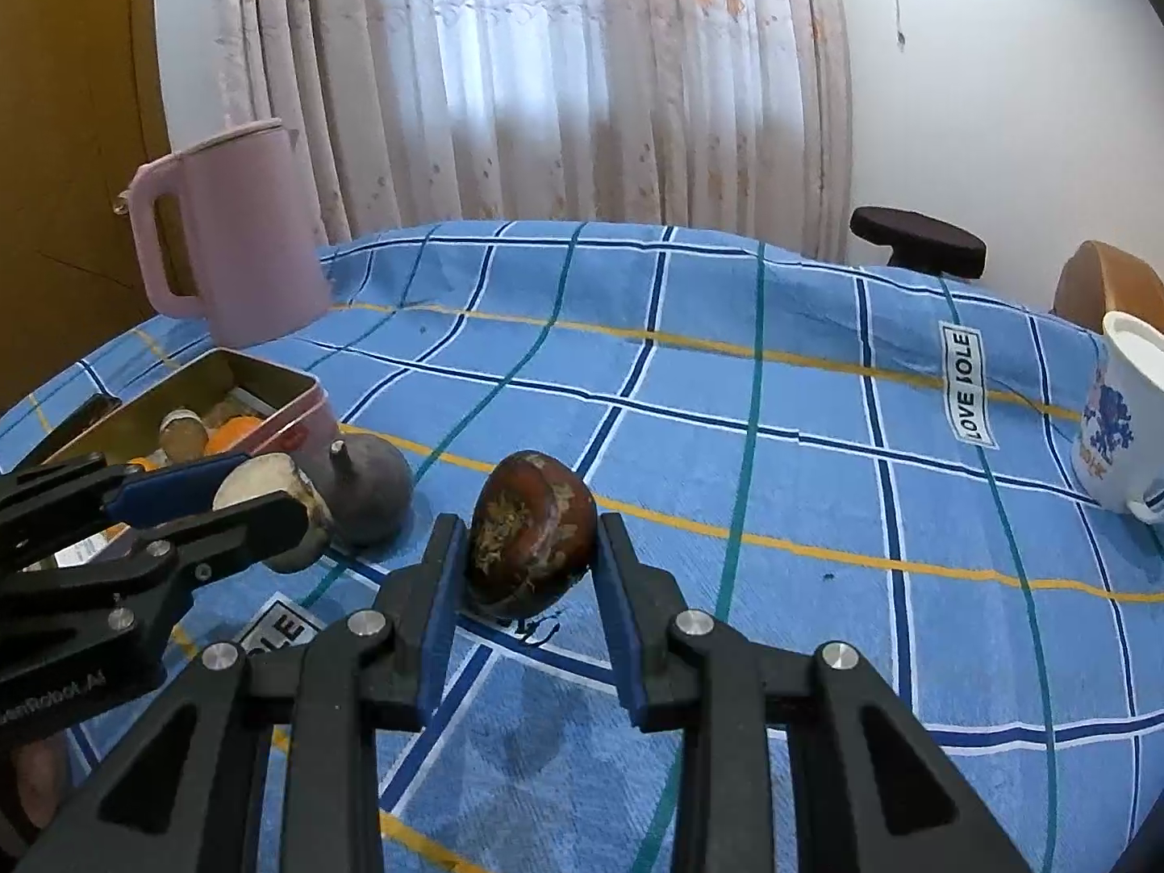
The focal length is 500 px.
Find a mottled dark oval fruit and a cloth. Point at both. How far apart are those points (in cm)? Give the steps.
Mottled dark oval fruit: at (534, 512), depth ~ 11.1 cm
Cloth: at (561, 31), depth ~ 103.1 cm
Offset across the image ~ 99.0 cm
Depth offset = 103.1 - 11.1 = 92.0 cm
Distance = sqrt(offset across the image**2 + depth offset**2) = sqrt(99.0**2 + 92.0**2) = 135.1 cm
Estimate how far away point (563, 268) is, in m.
0.389
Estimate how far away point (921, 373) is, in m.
0.248
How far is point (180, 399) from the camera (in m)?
0.299
